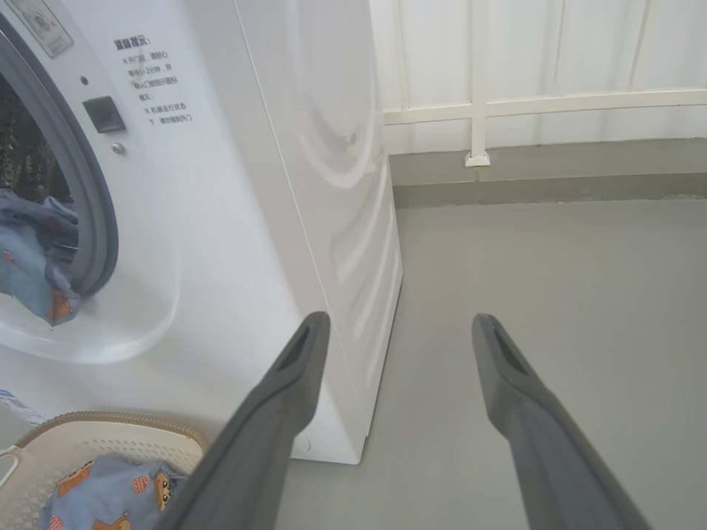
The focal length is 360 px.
I'd like the distance from the camera to pixel (347, 422). In m, please. -> roughly 0.419 m
Tell me the distance from the camera to pixel (208, 475). In m, please. -> roughly 0.062 m
Pick the farther one: pixel (396, 194) or pixel (120, 456). -> pixel (396, 194)
